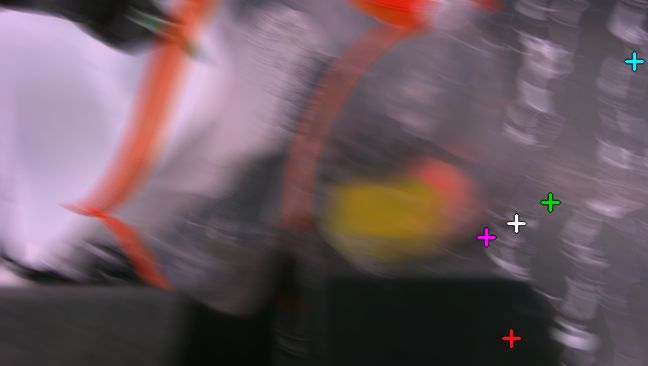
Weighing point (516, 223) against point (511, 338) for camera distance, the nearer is point (511, 338).
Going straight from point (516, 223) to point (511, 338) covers 0.313 meters.
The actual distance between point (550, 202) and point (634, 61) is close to 0.120 meters.
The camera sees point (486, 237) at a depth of 0.322 meters.
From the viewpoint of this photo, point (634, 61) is 0.289 meters away.
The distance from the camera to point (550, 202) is 0.303 meters.
